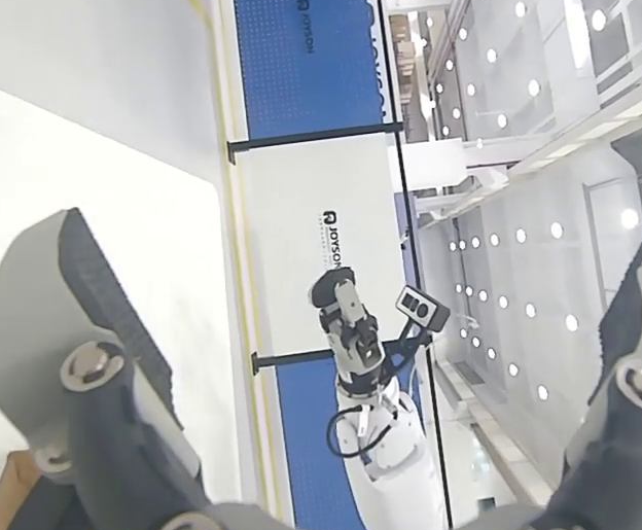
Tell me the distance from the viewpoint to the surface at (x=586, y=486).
around 60 mm

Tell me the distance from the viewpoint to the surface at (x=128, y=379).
around 80 mm

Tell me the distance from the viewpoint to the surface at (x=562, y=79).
around 5362 mm

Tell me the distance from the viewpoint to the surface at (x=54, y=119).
around 385 mm

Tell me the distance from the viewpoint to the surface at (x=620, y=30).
around 4654 mm

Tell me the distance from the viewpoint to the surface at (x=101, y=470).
around 70 mm

